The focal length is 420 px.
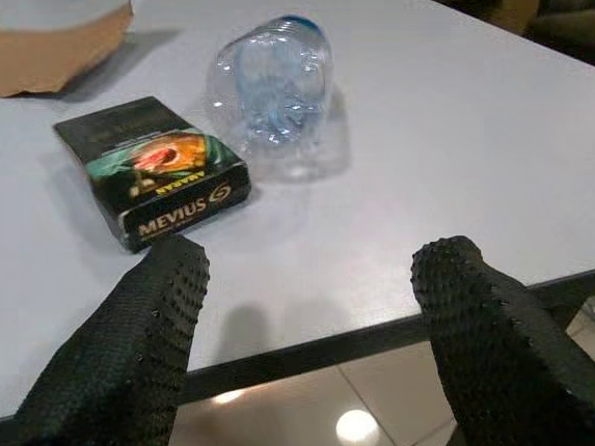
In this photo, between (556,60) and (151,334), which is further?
(556,60)

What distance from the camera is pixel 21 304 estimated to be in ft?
0.50

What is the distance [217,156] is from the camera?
0.18m

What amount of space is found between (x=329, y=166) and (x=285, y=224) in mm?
48

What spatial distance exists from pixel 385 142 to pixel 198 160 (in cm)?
10.8

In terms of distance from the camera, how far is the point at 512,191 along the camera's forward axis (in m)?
0.21

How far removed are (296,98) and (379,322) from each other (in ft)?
0.41

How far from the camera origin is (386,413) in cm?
82.8

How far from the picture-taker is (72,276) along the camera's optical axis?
0.16 m

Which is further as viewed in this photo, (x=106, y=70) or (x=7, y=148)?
(x=106, y=70)

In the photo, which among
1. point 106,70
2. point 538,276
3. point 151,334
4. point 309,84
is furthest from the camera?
point 106,70

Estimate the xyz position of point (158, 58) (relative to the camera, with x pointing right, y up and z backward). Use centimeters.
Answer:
(-11.2, 13.2, -33.2)

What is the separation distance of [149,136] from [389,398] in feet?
2.62

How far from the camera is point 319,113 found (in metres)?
0.22

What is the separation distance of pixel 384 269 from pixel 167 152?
0.349ft

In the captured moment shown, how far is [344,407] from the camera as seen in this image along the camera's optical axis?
32.93 inches

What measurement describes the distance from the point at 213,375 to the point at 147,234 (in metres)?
0.06

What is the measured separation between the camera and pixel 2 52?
0.34 metres

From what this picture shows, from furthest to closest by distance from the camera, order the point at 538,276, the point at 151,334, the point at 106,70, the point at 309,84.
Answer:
the point at 106,70, the point at 309,84, the point at 538,276, the point at 151,334

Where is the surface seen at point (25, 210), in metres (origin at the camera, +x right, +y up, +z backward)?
(-0.126, 0.006, -0.190)

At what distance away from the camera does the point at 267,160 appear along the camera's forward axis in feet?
0.73

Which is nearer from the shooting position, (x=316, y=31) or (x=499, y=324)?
(x=499, y=324)

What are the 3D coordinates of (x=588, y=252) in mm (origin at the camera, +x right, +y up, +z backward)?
(121, -12, -179)
